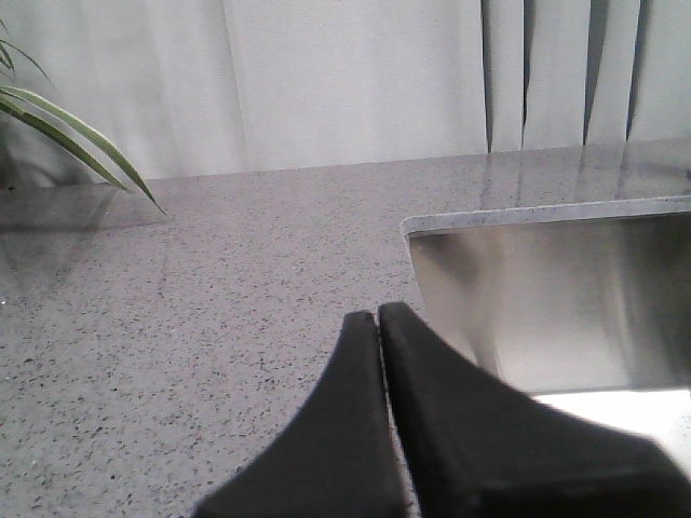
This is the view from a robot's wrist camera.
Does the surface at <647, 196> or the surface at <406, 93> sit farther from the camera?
the surface at <406, 93>
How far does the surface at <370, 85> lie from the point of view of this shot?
602 mm
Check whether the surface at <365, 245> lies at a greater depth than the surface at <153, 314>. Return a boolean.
true
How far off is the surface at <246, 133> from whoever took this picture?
624 mm
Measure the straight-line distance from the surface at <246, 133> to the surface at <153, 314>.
328 mm
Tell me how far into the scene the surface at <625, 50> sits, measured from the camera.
579 mm
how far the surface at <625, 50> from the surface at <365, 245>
394 mm
